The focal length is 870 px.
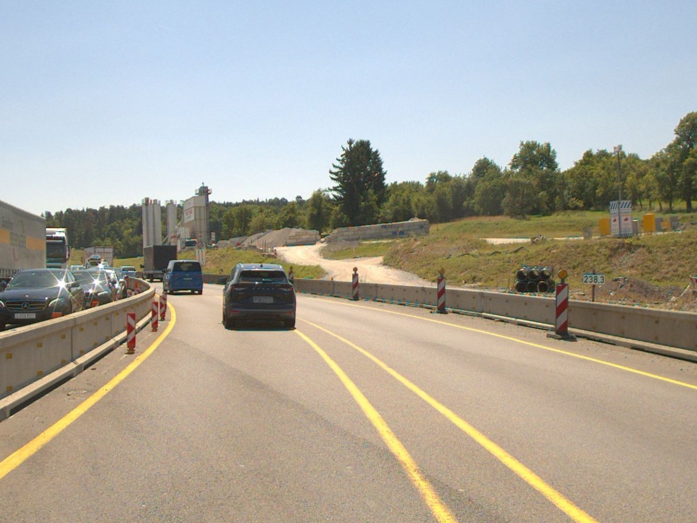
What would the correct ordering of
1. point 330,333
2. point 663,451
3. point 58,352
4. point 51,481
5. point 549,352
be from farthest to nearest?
1. point 330,333
2. point 549,352
3. point 58,352
4. point 663,451
5. point 51,481

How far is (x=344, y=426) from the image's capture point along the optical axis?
8.41 metres

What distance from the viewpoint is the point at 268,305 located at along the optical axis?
832 inches

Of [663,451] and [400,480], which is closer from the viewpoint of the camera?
[400,480]

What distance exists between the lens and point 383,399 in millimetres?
10190

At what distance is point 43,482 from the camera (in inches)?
244

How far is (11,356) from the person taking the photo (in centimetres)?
874

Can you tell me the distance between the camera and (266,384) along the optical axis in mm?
11359

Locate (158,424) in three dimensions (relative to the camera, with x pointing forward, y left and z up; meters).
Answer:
(8.45, 1.87, -1.53)

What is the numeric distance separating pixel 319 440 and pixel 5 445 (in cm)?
273

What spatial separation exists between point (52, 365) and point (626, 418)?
692 cm

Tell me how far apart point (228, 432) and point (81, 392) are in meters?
3.40

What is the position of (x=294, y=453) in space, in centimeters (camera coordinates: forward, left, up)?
(721, 45, -152)

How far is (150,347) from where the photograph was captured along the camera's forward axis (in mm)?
16386

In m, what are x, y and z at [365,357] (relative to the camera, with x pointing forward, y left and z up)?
(15.07, -0.29, -1.58)

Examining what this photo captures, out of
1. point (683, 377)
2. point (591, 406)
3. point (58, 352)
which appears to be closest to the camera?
point (591, 406)

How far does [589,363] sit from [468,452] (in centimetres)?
770

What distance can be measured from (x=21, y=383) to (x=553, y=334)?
13.4m

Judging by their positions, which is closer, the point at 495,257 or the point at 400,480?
the point at 400,480

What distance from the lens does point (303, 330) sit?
21.5 metres

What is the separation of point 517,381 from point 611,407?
2251 millimetres

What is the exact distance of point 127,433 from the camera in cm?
782

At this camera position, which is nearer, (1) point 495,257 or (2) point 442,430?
(2) point 442,430
